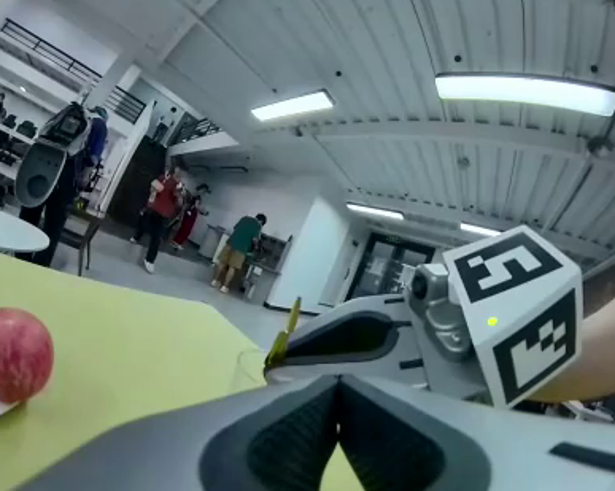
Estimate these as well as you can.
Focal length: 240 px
Q1. which one is more distant point (334, 228) or point (491, 135)
A1. Point (334, 228).

Q2. Which sits further from the lens, point (208, 364) or point (132, 154)?
A2. Point (132, 154).

Q3. For this image, determine the depth of point (208, 88). [feet]
A3. 9.0 feet.

Q4. please estimate depth for point (433, 372)
[feet]
A4. 0.3 feet.

Q5. Estimate how far from the lens point (371, 237) is. [feet]
A5. 13.9 feet.

